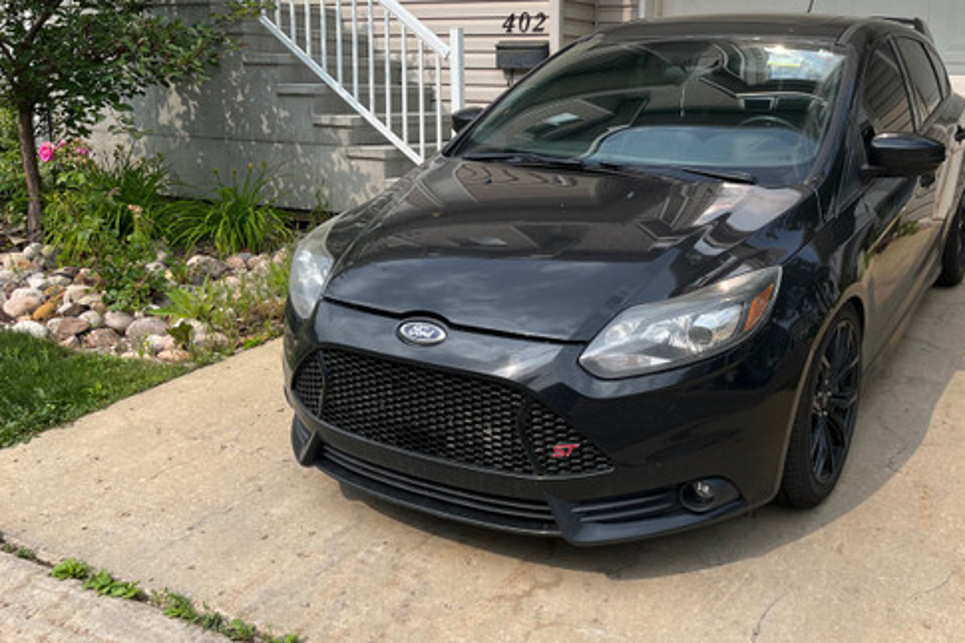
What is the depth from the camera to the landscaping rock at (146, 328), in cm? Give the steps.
Edge pixels: (125, 332), (168, 323)
Real size parallel to the image plane ~ 22.0 cm
Size in the image = sqrt((168 - 125)**2 + (332 - 323)**2) = 44 px
Focal length ~ 960 px
Depth = focal length * real size / size in the image = 960 * 22.0 / 44 = 480.0 cm
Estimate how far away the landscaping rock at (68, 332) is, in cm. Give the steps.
Edge pixels: (50, 336), (85, 321)
Real size parallel to the image plane ~ 19.0 cm
Size in the image = sqrt((85 - 50)**2 + (336 - 321)**2) = 38 px
Depth = focal length * real size / size in the image = 960 * 19.0 / 38 = 480.0 cm
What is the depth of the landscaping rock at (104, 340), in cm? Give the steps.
Edge pixels: (85, 336), (119, 343)
Real size parallel to the image plane ~ 17.3 cm
Size in the image = sqrt((119 - 85)**2 + (343 - 336)**2) = 35 px
Depth = focal length * real size / size in the image = 960 * 17.3 / 35 = 474.5 cm
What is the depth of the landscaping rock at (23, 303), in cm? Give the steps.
Edge pixels: (3, 302), (42, 302)
Real size parallel to the image plane ~ 20.5 cm
Size in the image = 42 - 3 = 39 px
Depth = focal length * real size / size in the image = 960 * 20.5 / 39 = 504.6 cm
